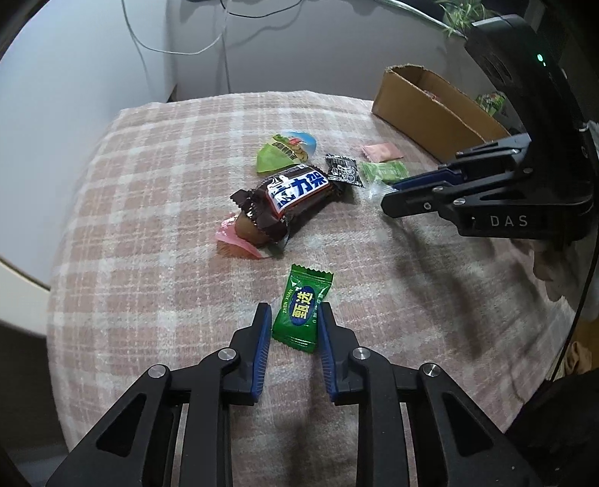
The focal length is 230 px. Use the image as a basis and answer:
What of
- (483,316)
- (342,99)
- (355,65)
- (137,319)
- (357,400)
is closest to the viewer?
(357,400)

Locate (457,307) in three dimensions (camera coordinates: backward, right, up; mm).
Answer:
(-143, 120, -48)

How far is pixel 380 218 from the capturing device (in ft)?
0.559

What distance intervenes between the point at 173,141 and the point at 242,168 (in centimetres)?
8.0

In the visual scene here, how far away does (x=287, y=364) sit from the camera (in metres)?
0.112

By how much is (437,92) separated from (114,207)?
1.498 ft

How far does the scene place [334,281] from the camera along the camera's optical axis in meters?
0.140

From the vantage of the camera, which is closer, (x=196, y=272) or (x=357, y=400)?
(x=357, y=400)

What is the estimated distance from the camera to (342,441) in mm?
94

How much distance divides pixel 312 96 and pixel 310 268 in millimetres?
213

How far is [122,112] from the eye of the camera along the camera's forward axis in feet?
0.626

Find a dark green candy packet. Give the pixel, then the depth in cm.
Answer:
(302, 307), 12.1 cm

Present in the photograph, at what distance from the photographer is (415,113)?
20.3 centimetres

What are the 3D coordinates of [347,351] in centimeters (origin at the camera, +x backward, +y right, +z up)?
(-8.2, 1.9, -4.1)

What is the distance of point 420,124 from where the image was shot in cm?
21.0

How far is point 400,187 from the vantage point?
17.0 cm

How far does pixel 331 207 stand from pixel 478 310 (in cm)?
14.9

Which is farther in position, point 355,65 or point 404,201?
point 355,65
